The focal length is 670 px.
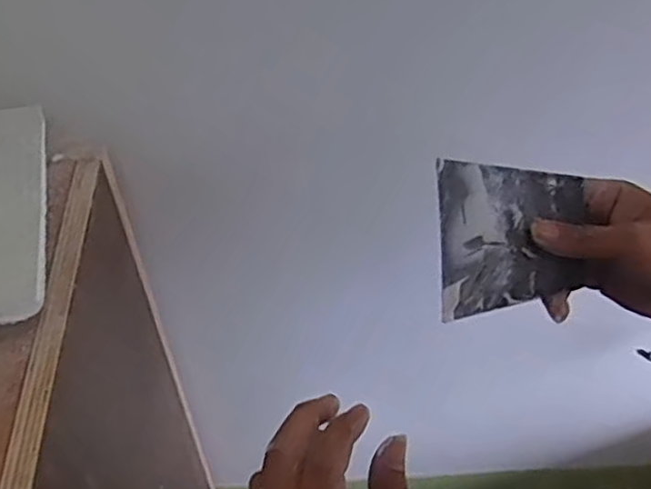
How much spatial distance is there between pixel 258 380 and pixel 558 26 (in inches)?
26.44

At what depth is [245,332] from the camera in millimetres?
1014

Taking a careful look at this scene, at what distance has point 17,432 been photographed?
0.402 metres

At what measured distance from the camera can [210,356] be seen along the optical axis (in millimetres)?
1008

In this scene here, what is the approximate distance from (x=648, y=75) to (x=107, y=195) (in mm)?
506

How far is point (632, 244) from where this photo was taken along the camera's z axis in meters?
0.422

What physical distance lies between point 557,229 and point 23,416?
14.07 inches

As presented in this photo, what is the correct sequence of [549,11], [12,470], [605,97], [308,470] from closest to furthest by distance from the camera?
[308,470] → [12,470] → [549,11] → [605,97]

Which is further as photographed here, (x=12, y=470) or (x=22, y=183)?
(x=22, y=183)

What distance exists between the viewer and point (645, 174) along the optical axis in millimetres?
747

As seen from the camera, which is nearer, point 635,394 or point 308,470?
point 308,470

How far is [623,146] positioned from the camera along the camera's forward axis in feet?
2.380

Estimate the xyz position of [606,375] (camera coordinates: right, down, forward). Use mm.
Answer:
(423, 198, 1015)

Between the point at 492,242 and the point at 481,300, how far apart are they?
41 mm

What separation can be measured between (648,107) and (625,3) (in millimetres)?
137

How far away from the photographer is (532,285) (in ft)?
1.519

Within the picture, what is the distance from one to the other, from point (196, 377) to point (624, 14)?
0.742m

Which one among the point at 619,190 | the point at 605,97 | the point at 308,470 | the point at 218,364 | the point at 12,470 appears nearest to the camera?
the point at 308,470

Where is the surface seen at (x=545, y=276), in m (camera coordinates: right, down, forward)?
(0.150, 0.022, 0.462)

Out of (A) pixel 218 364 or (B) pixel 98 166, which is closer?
(B) pixel 98 166

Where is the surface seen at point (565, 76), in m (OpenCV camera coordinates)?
(0.239, -0.168, 0.679)

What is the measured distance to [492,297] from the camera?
0.465m

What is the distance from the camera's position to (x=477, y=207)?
457 millimetres
